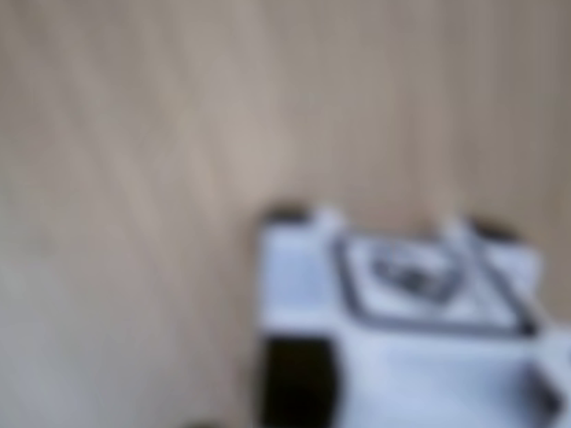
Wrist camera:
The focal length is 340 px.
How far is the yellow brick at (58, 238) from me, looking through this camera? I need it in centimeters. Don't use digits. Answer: Yellow brick not found
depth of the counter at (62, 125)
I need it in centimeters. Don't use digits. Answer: Eight centimetres
